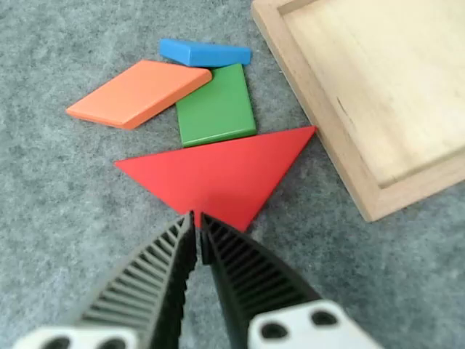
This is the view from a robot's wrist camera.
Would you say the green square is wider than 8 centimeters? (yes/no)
No
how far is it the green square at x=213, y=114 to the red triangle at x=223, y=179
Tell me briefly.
Roughly 3.4 centimeters.
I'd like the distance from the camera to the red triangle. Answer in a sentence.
It's 15.0 centimeters away.
